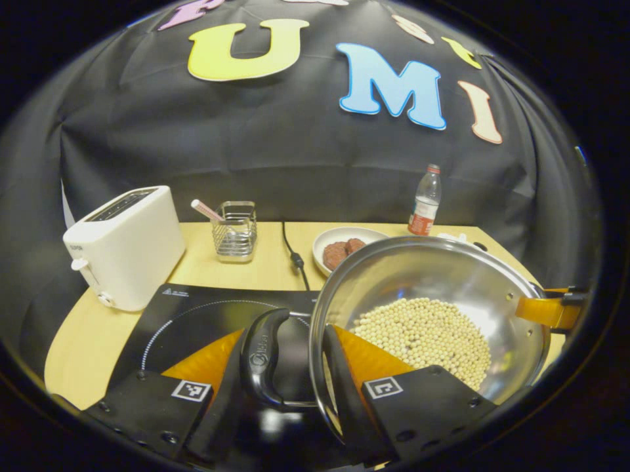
The spot at (376, 257) is at a depth of 0.212 m.
As for the spot at (447, 189) and the spot at (178, 155), the farther away is the spot at (447, 189).
Between the spot at (445, 269) and the spot at (391, 173), the one that comes first in depth is the spot at (445, 269).
Measured from the camera, the spot at (425, 346) is 0.170 m away.
The Euclidean distance from the spot at (412, 327) to the spot at (178, 155) measures 0.639 m.
Between the spot at (376, 257) and the spot at (447, 189), the distance is 0.607 m.
